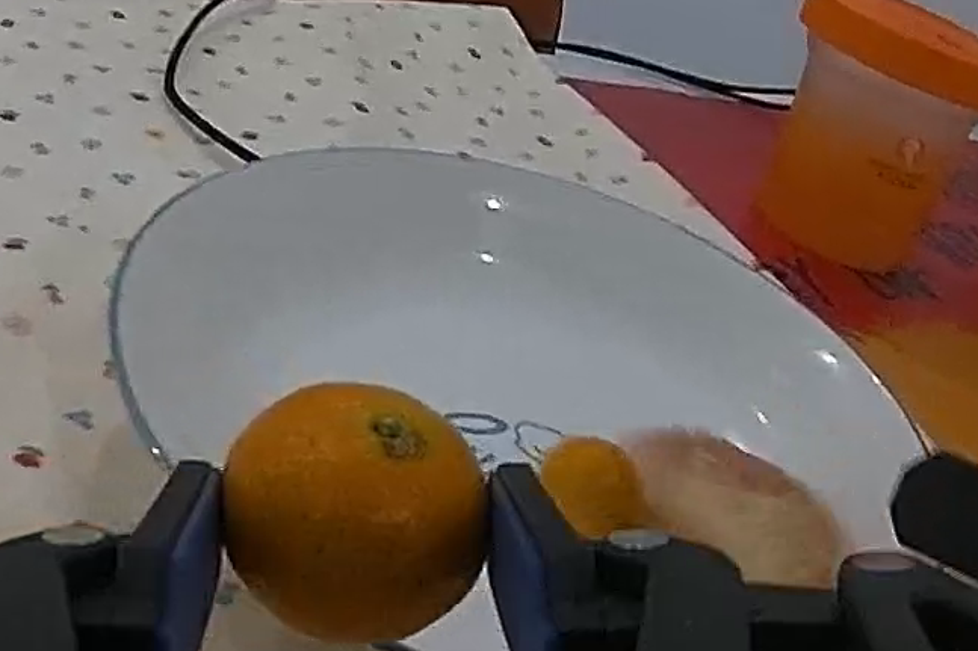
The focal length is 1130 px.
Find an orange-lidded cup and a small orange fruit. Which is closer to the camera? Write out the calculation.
Orange-lidded cup: at (897, 83), depth ≈ 42.3 cm
Small orange fruit: at (351, 493), depth ≈ 13.1 cm
Comparison: 13.1 < 42.3
Answer: small orange fruit
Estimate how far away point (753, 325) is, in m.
0.32
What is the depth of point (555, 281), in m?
0.34
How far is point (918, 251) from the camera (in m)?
0.50
